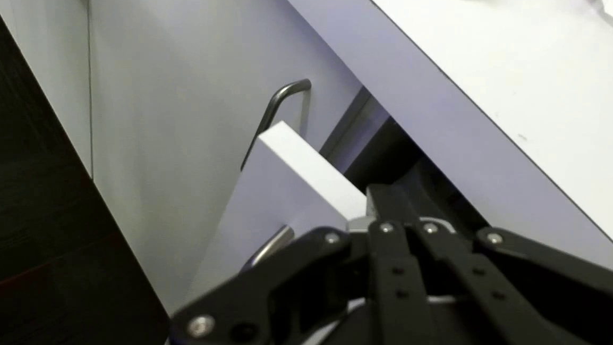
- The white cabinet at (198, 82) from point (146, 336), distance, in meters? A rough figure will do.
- 0.70 meters
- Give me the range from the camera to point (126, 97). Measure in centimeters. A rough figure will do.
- 60 centimeters
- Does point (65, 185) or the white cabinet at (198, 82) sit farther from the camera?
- point (65, 185)
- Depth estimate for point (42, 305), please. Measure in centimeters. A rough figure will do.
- 84 centimeters
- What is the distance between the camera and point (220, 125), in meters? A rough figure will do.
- 0.42 meters
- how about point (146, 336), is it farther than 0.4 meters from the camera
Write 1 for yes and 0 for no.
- 1
